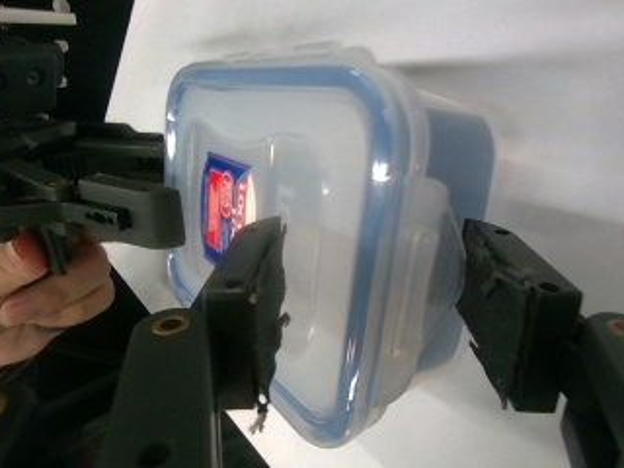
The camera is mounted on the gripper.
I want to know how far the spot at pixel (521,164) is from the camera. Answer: approx. 12.2 cm
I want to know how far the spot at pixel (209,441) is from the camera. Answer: approx. 4.5 cm
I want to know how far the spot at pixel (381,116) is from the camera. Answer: approx. 7.3 cm
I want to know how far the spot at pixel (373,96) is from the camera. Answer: approx. 7.5 cm
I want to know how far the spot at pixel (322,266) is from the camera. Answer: approx. 8.6 cm
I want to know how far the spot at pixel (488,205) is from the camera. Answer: approx. 11.8 cm
